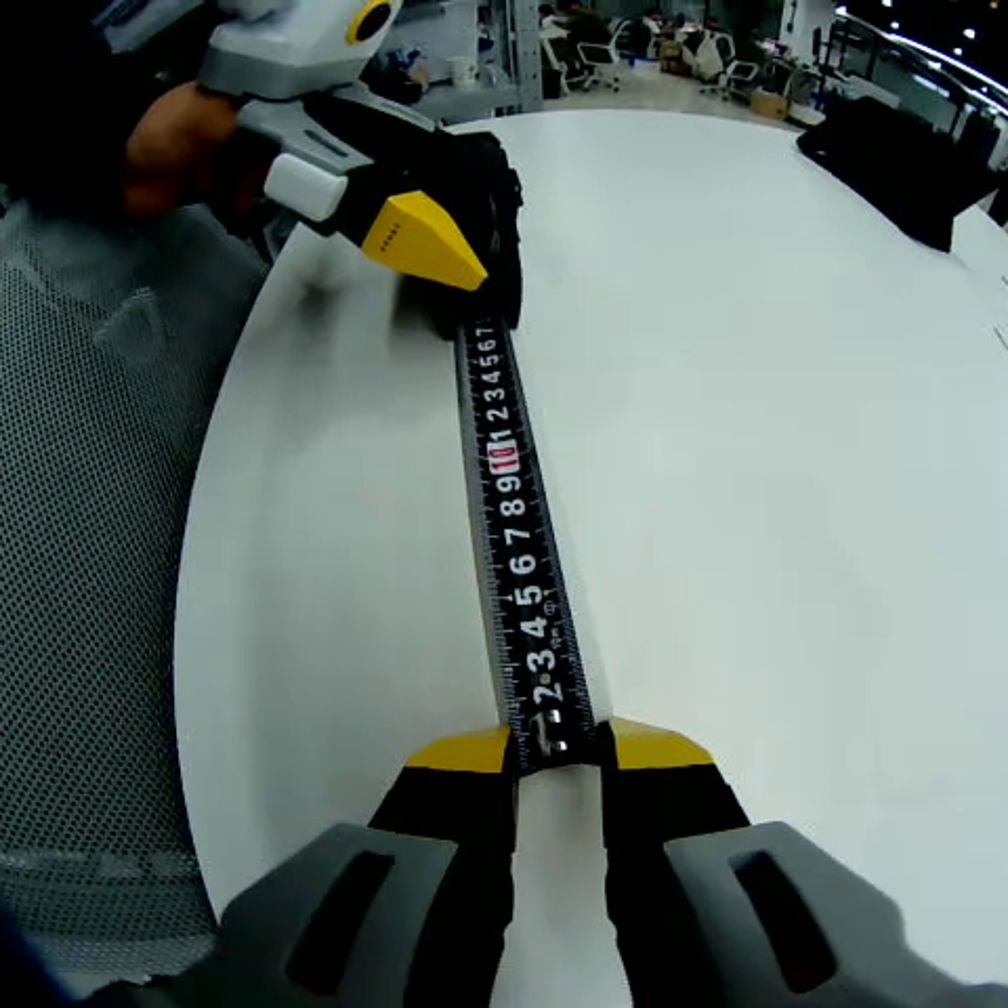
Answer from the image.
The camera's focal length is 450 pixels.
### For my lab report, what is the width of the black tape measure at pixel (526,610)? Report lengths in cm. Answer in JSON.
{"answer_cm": 2.4}

